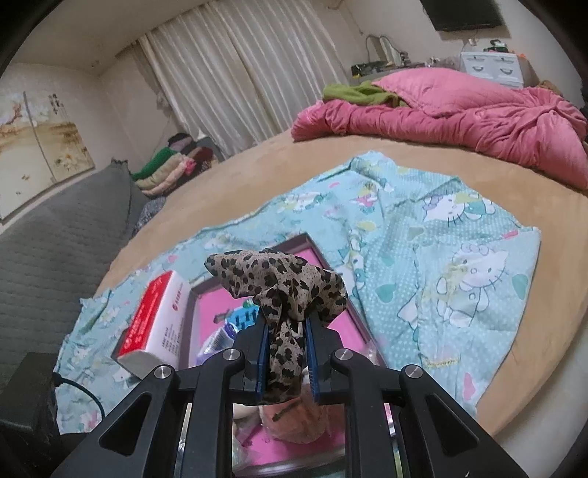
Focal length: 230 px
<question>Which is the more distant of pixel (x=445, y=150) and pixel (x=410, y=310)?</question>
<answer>pixel (x=445, y=150)</answer>
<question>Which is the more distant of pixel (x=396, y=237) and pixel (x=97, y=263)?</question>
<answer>pixel (x=97, y=263)</answer>
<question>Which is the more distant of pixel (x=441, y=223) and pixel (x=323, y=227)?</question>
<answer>pixel (x=323, y=227)</answer>
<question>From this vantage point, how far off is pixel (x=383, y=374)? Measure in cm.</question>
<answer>7.0</answer>
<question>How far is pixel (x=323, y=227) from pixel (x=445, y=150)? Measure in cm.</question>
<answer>39.4</answer>
